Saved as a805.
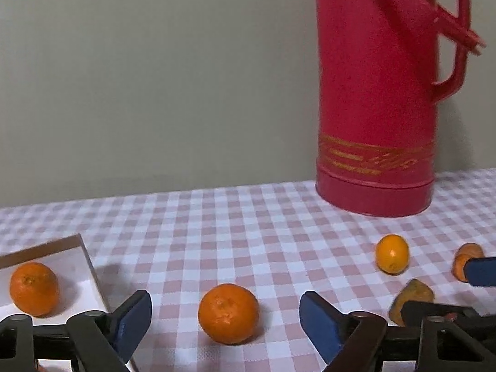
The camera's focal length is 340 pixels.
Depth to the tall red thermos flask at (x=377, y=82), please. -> 29.9 cm
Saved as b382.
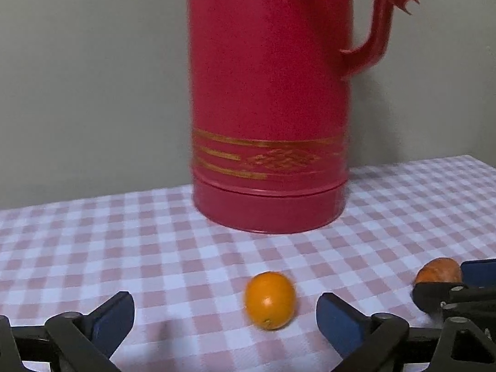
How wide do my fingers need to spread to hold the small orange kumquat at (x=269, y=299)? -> 3.0 cm
